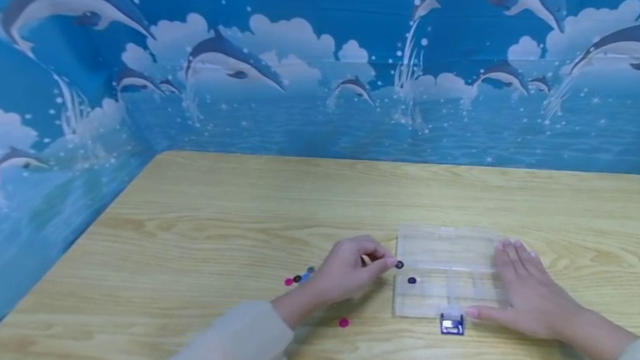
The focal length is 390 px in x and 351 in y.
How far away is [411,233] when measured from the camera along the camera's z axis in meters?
0.56

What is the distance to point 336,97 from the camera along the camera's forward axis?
625 mm

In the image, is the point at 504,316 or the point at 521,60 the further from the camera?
the point at 521,60

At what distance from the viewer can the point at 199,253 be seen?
0.59 metres

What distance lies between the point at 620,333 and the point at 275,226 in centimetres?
44.6

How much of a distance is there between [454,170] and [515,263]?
242 mm

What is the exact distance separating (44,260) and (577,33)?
79.5 cm

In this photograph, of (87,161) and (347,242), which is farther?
(87,161)

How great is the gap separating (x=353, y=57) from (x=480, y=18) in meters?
0.19

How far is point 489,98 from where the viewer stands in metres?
0.56

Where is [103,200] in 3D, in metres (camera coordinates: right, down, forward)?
(-0.334, 0.033, 0.678)

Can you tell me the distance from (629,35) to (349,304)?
53.4 cm

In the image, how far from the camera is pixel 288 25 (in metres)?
0.54

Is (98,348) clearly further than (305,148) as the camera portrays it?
No

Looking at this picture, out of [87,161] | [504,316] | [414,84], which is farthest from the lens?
[87,161]

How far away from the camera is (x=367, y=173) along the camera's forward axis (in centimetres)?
68.0

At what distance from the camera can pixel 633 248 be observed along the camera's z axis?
48.9 cm

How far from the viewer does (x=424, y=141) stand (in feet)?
2.11

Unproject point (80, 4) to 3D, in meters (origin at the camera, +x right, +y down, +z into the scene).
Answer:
(-0.319, -0.264, 0.573)

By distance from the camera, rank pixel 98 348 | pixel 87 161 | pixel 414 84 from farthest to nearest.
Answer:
pixel 87 161
pixel 414 84
pixel 98 348

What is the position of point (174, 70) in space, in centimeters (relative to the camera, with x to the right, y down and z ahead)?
(-22.8, -19.4, 65.6)

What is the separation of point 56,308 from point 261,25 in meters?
0.47

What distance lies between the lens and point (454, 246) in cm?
53.4
